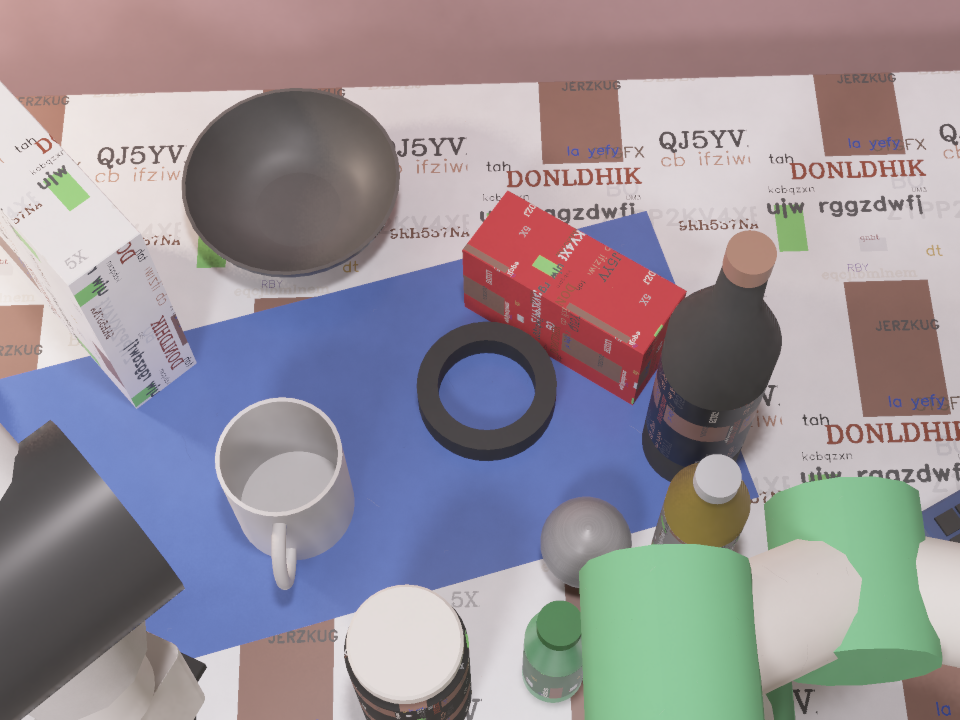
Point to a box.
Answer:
[569,295]

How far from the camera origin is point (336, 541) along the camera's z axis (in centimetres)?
112.0

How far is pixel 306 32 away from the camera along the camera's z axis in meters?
1.467

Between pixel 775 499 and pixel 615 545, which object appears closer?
pixel 775 499

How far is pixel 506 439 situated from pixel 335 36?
0.539m

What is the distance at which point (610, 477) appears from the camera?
1142 millimetres

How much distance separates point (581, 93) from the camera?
50.86 inches

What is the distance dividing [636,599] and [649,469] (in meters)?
0.451

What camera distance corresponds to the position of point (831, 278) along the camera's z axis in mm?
1213

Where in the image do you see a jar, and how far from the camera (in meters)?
(409, 656), 0.932 meters

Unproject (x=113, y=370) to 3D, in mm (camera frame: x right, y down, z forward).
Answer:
(-274, 8, 1114)

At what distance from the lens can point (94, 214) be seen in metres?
1.002

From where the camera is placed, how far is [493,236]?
1.123 metres

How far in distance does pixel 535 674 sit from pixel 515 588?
104mm

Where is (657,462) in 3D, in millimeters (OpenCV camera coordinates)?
(134, 78, 1127)

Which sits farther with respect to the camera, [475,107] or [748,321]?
[475,107]

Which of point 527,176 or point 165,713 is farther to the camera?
point 527,176

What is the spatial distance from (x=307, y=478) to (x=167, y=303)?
0.172 metres

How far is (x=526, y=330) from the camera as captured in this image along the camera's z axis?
1170 mm
